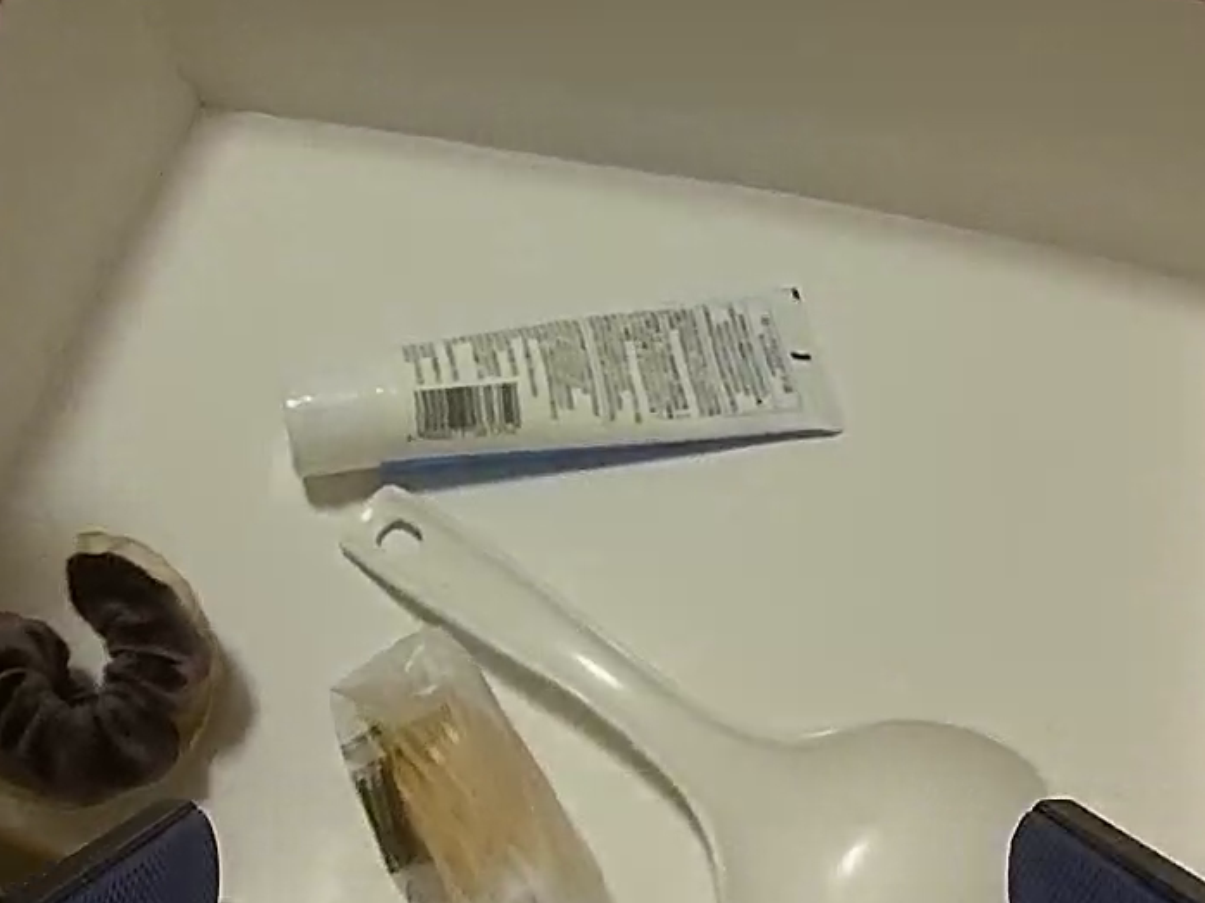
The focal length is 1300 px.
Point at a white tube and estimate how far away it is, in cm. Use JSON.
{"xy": [713, 372], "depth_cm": 32.1}
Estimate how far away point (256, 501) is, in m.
0.317
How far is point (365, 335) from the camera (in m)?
0.338
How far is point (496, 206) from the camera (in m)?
0.358
